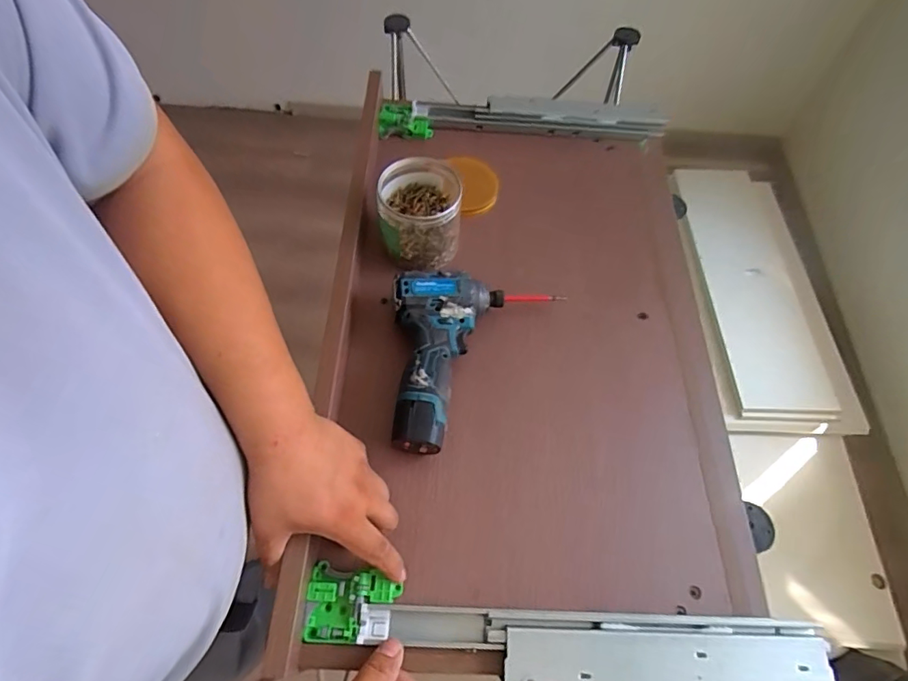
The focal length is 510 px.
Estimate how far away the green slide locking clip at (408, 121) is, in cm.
78.4
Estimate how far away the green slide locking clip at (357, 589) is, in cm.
44.1
